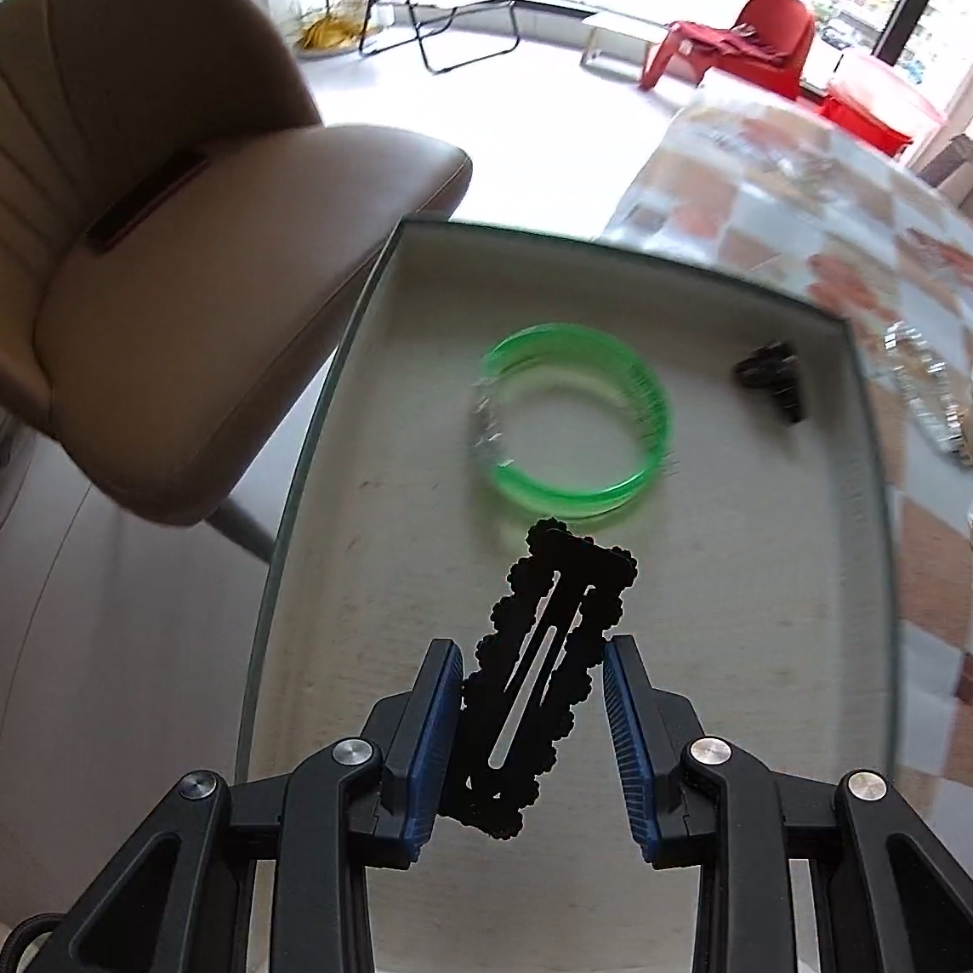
Input: Suppose the picture is mirrored top-to-bottom. Is the black scalloped snap hair clip at (496,763) then to the right or left of the small black clip at (771,367)?
Output: left
Input: In standard pixel coordinates, does the black scalloped snap hair clip at (496,763) have a smaller x-coordinate than the small black clip at (771,367)?
Output: yes
Input: For an observer way out past the small black clip at (771,367) and the black scalloped snap hair clip at (496,763), facing the camera, which would be the background object, the small black clip at (771,367) or the black scalloped snap hair clip at (496,763)?
Output: the black scalloped snap hair clip
